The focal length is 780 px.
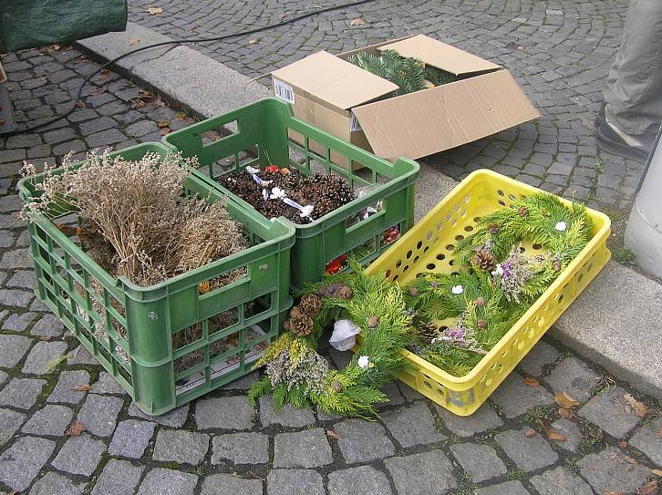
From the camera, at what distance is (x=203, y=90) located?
15.8ft

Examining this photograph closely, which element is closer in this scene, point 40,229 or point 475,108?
point 40,229

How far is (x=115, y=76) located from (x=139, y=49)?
1.01 ft

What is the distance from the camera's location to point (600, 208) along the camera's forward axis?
12.5 feet

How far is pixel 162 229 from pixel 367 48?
6.64 feet

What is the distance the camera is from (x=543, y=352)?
306 cm

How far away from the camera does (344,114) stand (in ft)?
12.2

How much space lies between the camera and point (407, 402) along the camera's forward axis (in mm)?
2812

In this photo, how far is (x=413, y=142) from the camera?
12.3 feet

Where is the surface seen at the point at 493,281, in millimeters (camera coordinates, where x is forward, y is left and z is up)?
(3122, -653, -135)

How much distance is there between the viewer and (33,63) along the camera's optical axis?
5326mm

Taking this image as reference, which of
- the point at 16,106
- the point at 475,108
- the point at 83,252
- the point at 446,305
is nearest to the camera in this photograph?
the point at 83,252

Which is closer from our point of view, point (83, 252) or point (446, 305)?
point (83, 252)

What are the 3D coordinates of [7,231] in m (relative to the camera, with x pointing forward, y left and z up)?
(3.65, 1.53, 0.08)

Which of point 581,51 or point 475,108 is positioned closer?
point 475,108

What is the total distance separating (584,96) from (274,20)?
8.09ft

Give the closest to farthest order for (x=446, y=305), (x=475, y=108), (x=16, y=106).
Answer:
(x=446, y=305) → (x=475, y=108) → (x=16, y=106)

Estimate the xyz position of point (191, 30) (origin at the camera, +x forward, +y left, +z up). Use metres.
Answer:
(5.85, 1.05, 1.64)

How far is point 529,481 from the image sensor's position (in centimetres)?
253

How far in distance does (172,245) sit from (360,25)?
359 centimetres

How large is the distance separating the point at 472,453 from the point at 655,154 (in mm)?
1487

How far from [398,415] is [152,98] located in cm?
296

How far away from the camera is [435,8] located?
20.4 feet
